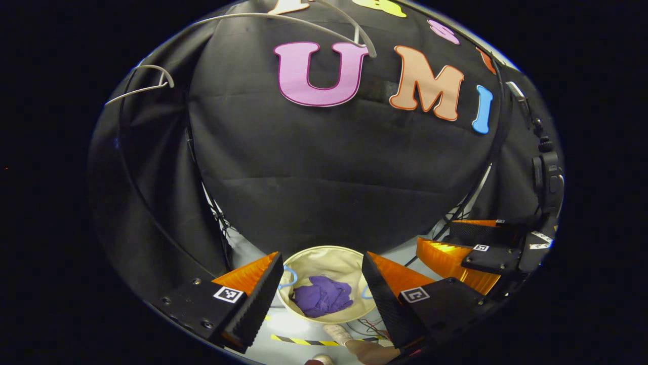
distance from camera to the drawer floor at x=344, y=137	not in this picture
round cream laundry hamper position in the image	x=324, y=255
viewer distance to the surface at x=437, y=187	60 cm
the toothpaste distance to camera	not visible
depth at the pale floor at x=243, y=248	95 cm
